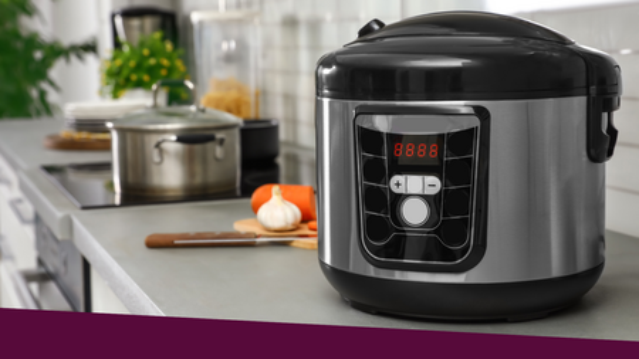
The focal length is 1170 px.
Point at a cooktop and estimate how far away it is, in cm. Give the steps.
Pixel: (104, 195)
Edges: (56, 183), (280, 180)
Span in pixels = √((280 - 56)² + (183 - 180)²) = 224 px
Physical span ≈ 37.0 cm
Distance from the camera = focal length × physical span / span in pixels = 1170 × 37.0 / 224 = 193.3 cm
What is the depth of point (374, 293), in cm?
114.2
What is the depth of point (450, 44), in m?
1.107
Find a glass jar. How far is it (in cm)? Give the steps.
Pixel: (227, 61)
Edges: (219, 12), (236, 115)
Span in pixels = √((236 - 219)² + (115 - 12)²) = 104 px
Physical span ≈ 22.7 cm
Distance from the camera = focal length × physical span / span in pixels = 1170 × 22.7 / 104 = 255.4 cm
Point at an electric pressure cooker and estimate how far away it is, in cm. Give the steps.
Pixel: (463, 168)
Edges: (423, 315), (503, 17)
Span in pixels = √((503 - 423)² + (315 - 17)²) = 309 px
Physical span ≈ 29.5 cm
Distance from the camera = focal length × physical span / span in pixels = 1170 × 29.5 / 309 = 111.7 cm
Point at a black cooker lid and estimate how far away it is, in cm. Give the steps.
Pixel: (465, 63)
Edges: (320, 60), (618, 65)
Span in pixels = √((618 - 320)² + (65 - 60)²) = 298 px
Physical span ≈ 28.3 cm
Distance from the camera = focal length × physical span / span in pixels = 1170 × 28.3 / 298 = 111.1 cm
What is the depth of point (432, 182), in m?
1.118
